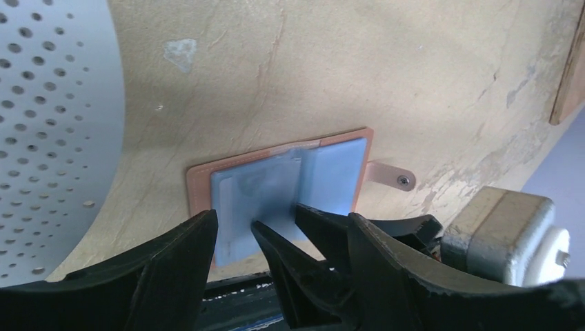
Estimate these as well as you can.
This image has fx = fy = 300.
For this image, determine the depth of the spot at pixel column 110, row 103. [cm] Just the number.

8.6

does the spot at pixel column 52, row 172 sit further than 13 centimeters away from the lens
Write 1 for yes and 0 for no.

0

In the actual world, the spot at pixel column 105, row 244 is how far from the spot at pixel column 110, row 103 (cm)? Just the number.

13.4

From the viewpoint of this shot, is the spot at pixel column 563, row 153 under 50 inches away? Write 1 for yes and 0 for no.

1

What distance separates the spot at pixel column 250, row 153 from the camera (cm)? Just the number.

20.6

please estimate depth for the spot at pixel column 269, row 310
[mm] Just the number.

327

